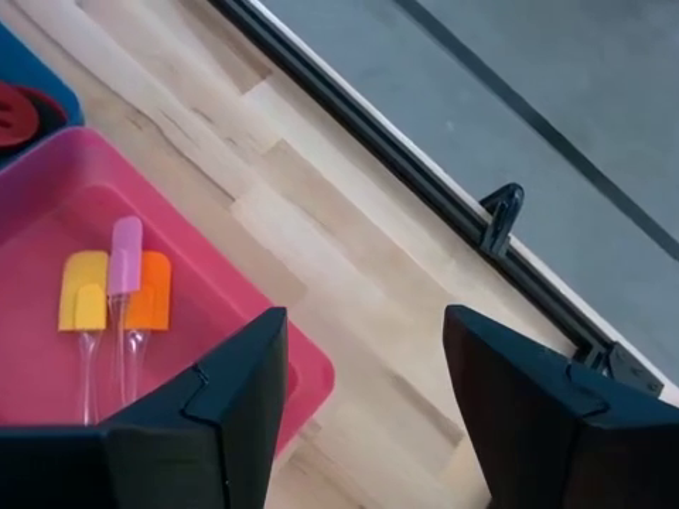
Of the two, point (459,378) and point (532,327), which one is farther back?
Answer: point (532,327)
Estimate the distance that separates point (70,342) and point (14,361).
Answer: 3.6 centimetres
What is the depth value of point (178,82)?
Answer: 40.9 centimetres
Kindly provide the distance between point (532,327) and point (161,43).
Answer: 43.3 centimetres
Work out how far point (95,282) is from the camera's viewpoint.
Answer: 33.9 centimetres
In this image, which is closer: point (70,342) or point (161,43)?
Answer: point (70,342)
